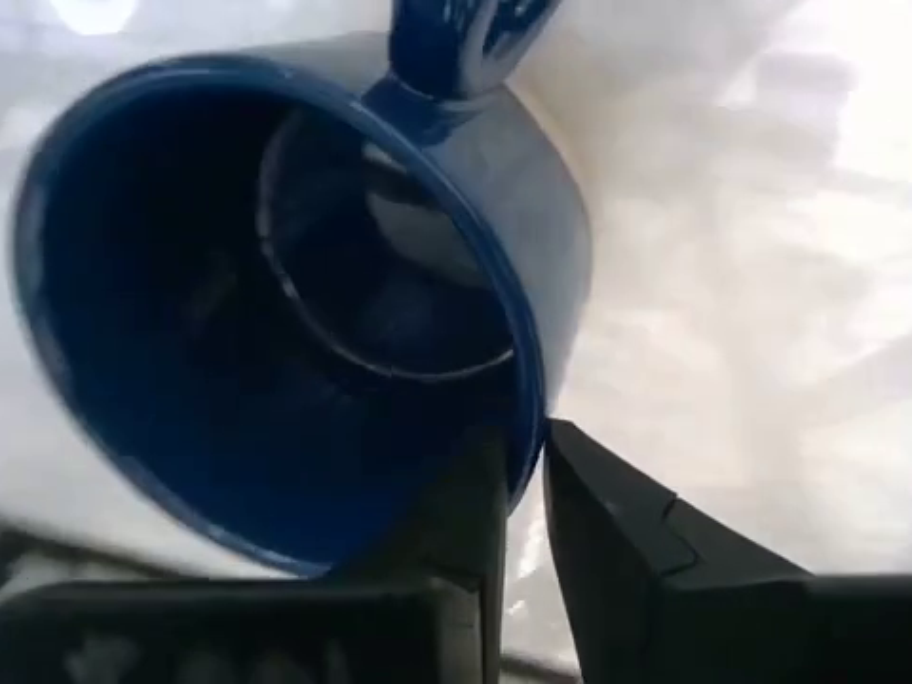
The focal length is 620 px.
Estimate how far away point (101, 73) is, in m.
0.175
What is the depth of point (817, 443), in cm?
19.4
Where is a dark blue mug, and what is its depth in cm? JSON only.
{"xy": [303, 246], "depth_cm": 17.7}
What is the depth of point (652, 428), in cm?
20.4
